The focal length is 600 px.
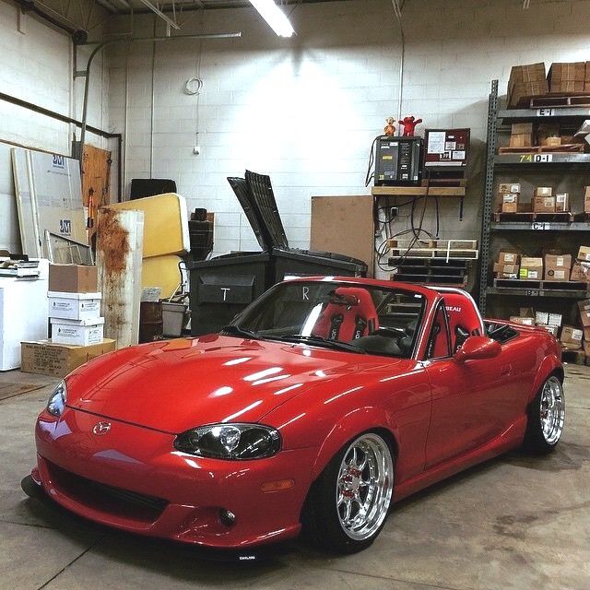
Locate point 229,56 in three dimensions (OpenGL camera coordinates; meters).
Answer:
(-1.06, 3.85, -9.64)

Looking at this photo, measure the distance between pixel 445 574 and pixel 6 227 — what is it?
7458mm

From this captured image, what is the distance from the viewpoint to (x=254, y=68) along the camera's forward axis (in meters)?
9.52

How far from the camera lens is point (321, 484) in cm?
209

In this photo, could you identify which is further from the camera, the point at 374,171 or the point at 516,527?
the point at 374,171

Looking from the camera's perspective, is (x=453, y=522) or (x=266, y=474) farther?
(x=453, y=522)

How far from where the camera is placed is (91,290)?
564cm

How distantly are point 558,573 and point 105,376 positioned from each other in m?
1.92

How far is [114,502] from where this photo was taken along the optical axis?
83.1 inches

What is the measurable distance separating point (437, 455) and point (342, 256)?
4394mm

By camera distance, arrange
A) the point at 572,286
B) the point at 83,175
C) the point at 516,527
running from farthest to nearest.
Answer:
1. the point at 83,175
2. the point at 572,286
3. the point at 516,527

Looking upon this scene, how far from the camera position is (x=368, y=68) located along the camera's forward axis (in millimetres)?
9078

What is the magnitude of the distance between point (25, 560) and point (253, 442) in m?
0.95

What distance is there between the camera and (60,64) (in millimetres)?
9102

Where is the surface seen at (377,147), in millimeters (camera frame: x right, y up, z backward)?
(1145, 2053, -8289)

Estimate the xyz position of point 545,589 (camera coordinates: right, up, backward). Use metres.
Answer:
(0.89, -1.04, -2.12)

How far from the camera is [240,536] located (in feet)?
6.41

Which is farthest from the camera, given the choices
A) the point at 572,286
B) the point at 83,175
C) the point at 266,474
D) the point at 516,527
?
the point at 83,175

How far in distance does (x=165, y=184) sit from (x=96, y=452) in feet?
26.9

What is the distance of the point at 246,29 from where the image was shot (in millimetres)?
9562

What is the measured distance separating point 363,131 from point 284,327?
6580 mm

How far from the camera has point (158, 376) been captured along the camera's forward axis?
2381mm

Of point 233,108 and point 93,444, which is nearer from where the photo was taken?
point 93,444
